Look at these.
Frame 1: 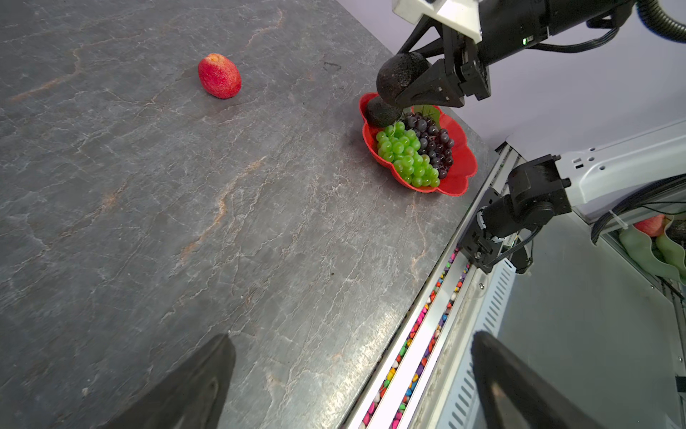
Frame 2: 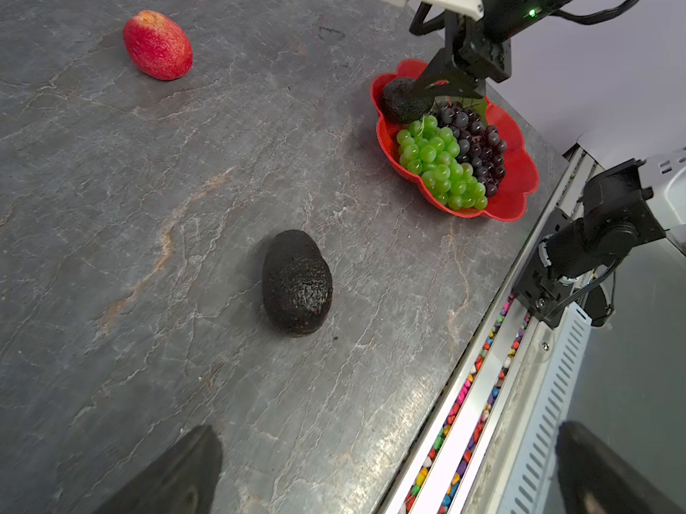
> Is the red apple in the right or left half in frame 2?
left
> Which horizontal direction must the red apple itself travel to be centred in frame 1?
right
